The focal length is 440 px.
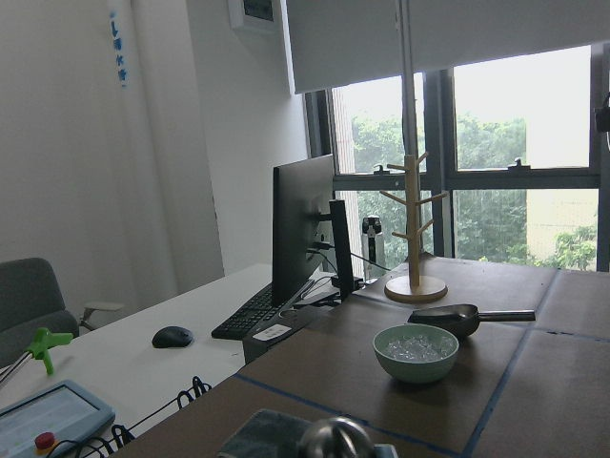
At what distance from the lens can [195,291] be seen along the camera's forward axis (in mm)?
1551

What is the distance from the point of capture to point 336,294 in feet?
4.31

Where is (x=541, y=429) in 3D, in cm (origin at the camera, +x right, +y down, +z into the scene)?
(30.6, 25.6, 57.1)

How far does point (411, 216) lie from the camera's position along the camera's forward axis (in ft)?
3.49

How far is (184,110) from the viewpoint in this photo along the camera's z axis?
2261 mm

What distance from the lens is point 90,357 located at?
111.2cm

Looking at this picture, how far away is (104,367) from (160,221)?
5.006 ft

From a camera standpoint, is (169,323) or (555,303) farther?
(169,323)

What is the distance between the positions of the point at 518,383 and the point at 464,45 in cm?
199.6

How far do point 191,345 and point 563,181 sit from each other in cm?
213.3

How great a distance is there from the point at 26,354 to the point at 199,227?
53.36 inches

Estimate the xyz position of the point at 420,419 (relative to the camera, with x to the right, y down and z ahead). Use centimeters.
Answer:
(16.0, 26.1, 61.6)

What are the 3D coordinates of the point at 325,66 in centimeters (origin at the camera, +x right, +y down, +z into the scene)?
(11.9, -98.4, 264.3)

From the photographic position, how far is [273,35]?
2621 mm

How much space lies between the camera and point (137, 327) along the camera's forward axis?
1.28 metres

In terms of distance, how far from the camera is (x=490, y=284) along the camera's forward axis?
1092 millimetres

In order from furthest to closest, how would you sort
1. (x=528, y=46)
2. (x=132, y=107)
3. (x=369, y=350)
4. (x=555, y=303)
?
(x=132, y=107) > (x=528, y=46) > (x=555, y=303) > (x=369, y=350)

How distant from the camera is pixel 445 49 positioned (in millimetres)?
2279

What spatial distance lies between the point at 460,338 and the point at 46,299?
5.613 ft

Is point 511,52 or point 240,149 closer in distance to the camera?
point 511,52

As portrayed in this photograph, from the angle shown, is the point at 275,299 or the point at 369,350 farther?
the point at 275,299

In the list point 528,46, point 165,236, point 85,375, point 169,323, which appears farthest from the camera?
point 165,236

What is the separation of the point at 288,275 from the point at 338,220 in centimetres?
23.1
